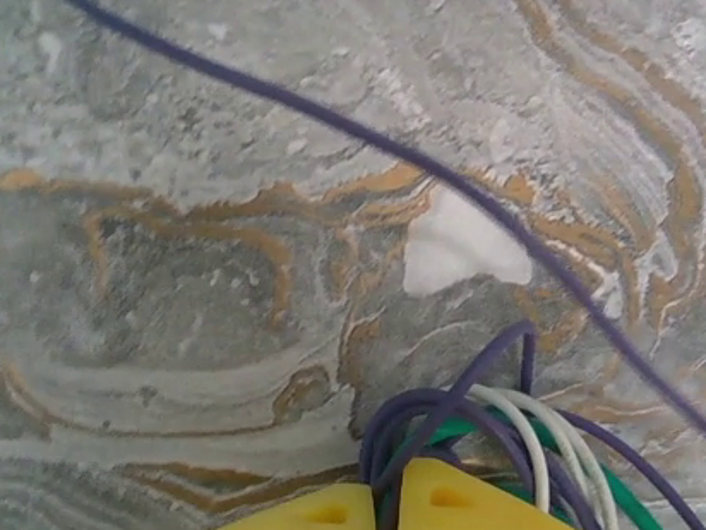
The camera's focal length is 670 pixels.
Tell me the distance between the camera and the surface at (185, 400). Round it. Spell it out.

ten centimetres

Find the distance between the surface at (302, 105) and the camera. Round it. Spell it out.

ten centimetres

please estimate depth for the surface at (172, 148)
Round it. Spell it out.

nine centimetres

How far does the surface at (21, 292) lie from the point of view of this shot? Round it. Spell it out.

nine centimetres

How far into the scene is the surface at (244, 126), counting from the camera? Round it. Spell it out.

ten centimetres

